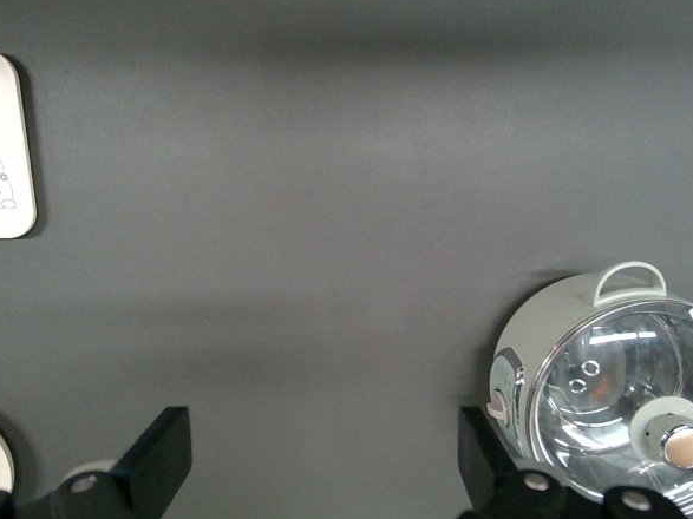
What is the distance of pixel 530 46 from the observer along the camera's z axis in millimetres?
517

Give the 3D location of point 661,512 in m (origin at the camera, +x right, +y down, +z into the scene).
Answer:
(0.063, 0.051, 0.091)

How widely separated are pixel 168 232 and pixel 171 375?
18.9cm

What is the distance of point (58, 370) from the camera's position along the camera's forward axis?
23.64 inches

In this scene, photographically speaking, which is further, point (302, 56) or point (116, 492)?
point (302, 56)

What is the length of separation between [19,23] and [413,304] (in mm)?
572

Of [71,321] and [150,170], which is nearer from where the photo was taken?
[150,170]

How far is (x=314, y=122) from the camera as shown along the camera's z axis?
0.54 metres

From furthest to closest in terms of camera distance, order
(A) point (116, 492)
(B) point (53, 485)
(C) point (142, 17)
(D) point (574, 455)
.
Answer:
(B) point (53, 485)
(C) point (142, 17)
(D) point (574, 455)
(A) point (116, 492)

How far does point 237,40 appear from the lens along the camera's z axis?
1.714 ft

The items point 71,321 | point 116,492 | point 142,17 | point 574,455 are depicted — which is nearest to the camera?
point 116,492

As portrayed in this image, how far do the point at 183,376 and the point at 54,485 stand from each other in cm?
25.5

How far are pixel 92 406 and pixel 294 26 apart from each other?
21.67 inches

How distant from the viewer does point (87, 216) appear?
1.847 feet

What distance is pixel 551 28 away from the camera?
51.3 cm

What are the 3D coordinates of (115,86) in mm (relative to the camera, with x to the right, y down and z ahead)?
(-273, -204, 535)

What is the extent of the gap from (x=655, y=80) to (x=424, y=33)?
271 mm

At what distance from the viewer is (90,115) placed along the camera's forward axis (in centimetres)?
54.1

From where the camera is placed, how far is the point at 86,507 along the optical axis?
0.326 feet

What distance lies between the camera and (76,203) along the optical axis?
56.0 centimetres

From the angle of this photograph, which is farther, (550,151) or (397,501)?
(397,501)

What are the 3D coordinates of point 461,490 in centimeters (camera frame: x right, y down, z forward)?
(15.6, 31.5, 61.8)

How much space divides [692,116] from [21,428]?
0.94 m
